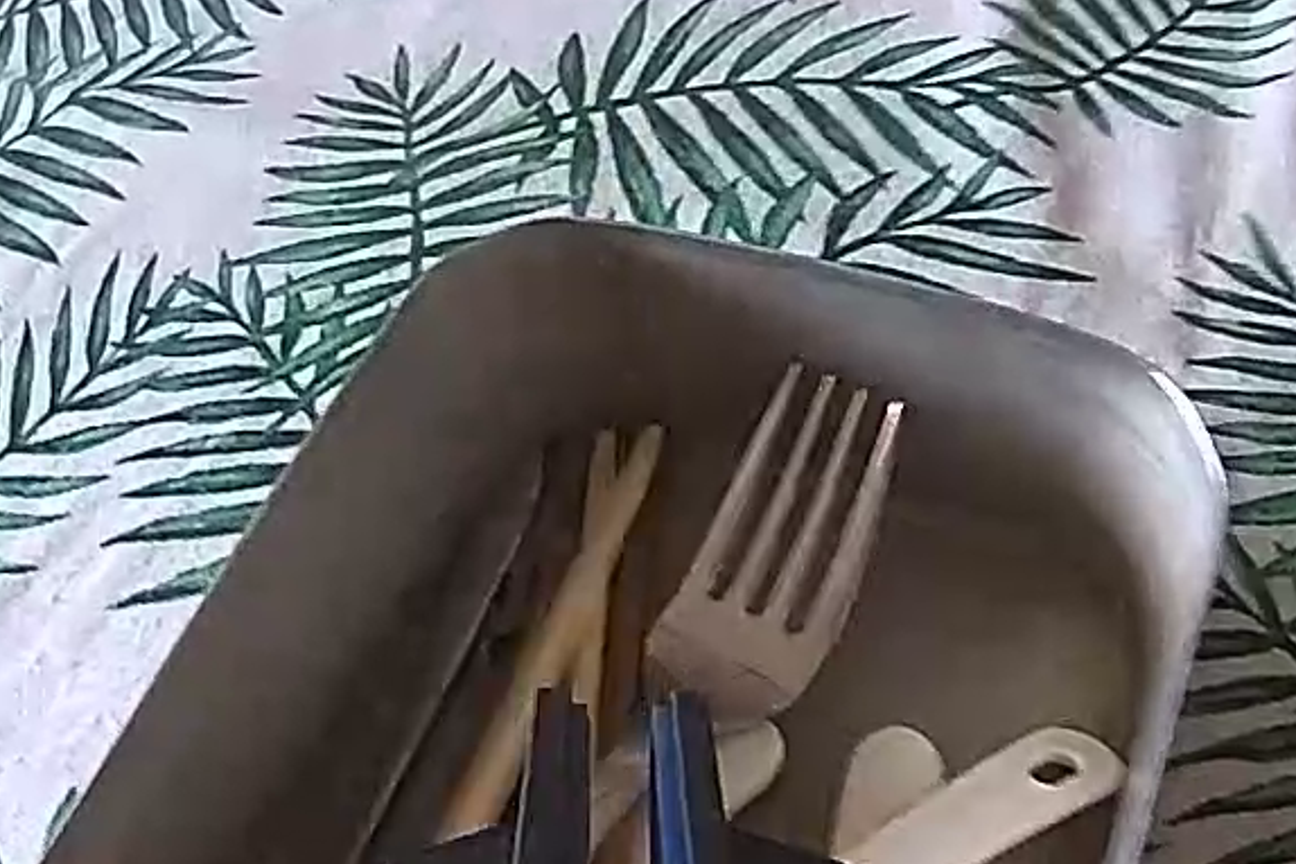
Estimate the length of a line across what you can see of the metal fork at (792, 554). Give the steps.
Real span ≈ 2.7 cm
Endpoints: (714, 514), (859, 588)
Span in the image = √((859 - 714)² + (588 - 514)²) = 163 px
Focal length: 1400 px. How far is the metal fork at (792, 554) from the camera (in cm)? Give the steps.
Depth = focal length × real span / span in the image = 1400 × 2.7 / 163 = 23.2 cm
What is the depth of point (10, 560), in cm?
25.8
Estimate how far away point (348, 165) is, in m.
0.313
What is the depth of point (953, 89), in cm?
30.2
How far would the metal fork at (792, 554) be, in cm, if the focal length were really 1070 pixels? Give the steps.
Depth = focal length × real span / span in the image = 1070 × 2.7 / 163 = 17.7 cm
